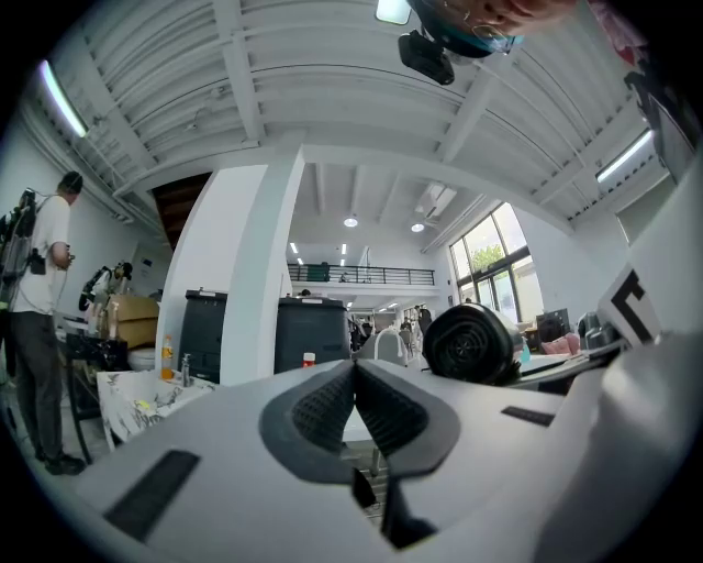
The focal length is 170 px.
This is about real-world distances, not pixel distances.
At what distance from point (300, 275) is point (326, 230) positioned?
2.039 meters

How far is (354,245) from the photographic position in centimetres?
643.3

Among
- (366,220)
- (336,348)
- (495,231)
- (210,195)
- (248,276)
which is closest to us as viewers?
(248,276)

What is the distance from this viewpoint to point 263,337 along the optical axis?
725 mm

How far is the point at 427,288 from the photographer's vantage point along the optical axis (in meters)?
6.426

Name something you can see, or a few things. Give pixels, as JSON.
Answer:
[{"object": "person", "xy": [40, 330]}]

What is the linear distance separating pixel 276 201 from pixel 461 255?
693.0 centimetres

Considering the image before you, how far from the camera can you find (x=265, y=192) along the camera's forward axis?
37.53 inches

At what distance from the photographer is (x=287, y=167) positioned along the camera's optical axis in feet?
3.421

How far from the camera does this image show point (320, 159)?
4.392ft

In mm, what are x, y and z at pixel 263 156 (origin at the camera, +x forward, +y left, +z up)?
(1254, 837, 1164)

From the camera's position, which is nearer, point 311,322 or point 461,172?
point 311,322

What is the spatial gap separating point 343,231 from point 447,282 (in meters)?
4.635

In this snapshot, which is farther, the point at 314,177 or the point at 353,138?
the point at 314,177

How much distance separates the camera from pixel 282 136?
3.851ft

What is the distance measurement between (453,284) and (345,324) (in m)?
6.300

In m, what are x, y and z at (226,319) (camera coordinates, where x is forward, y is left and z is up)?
(0.703, 0.620, -0.199)

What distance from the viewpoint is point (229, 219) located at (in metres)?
1.297
